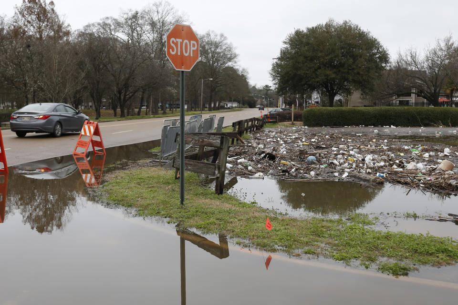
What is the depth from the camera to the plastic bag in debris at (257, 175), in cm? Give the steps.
Opposite edges: (249, 176), (264, 176)
True size parallel to the image plane ≈ 34.1 cm
Size in the image = 264 − 249 = 15 px
Focal length ≈ 390 px
Depth = focal length × true size / size in the image = 390 × 34.1 / 15 = 886.6 cm
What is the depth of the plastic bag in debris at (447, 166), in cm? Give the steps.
Opposite edges: (438, 166), (454, 166)
True size parallel to the image plane ≈ 37.2 cm
Size in the image = 454 − 438 = 16 px
Depth = focal length × true size / size in the image = 390 × 37.2 / 16 = 906.8 cm
